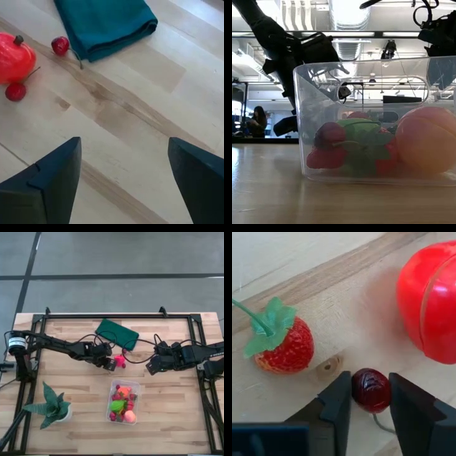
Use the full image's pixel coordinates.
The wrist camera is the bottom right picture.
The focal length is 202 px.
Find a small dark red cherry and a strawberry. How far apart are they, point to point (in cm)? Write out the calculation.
Small dark red cherry: pixel (371, 389), depth ≈ 9.5 cm
Strawberry: pixel (280, 345), depth ≈ 8.5 cm
Difference in the image plane ≈ 4.5 cm
Depth difference = 9.5 - 8.5 = 1.0 cm
Distance = √(difference in the image plane² + depth difference²) = √(4.5² + 1.0²) = 4.6 cm
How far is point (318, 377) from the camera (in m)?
0.103
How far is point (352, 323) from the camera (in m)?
0.109
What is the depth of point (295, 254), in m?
0.095
